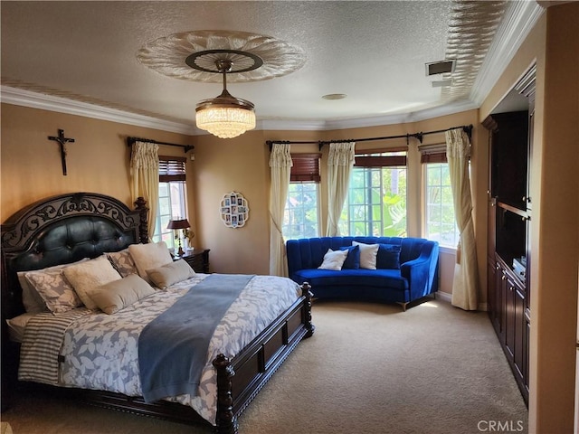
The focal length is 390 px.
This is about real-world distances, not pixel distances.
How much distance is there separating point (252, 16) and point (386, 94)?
2355 millimetres

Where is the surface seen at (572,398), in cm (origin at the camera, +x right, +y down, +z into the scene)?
(146, 93, 200)

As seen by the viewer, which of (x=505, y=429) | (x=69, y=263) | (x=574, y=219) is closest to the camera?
(x=574, y=219)

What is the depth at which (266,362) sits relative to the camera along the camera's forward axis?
3232 mm

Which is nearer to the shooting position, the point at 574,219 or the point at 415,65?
the point at 574,219

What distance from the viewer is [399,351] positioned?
147 inches

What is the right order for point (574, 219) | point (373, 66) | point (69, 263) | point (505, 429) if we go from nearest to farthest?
point (574, 219) → point (505, 429) → point (373, 66) → point (69, 263)

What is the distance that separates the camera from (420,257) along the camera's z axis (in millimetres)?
5168

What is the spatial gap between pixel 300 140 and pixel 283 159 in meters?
0.44

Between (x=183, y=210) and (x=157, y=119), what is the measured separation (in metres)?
1.40

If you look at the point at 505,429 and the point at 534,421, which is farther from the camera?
the point at 505,429

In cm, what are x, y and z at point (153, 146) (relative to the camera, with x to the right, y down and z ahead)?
(-176, -92, 502)

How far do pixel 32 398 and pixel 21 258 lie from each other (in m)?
1.16

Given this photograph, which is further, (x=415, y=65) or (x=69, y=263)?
(x=69, y=263)

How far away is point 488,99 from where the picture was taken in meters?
3.93

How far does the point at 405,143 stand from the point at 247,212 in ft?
8.21

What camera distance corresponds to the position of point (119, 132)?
4668 millimetres

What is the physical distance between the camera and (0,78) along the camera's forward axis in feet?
10.1

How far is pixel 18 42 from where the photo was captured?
241 cm

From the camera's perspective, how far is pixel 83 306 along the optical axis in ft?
11.0

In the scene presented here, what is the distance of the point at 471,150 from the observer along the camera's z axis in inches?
185

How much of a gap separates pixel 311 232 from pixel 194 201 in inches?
74.7

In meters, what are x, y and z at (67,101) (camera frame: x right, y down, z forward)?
(-2.23, -1.16, 3.90)
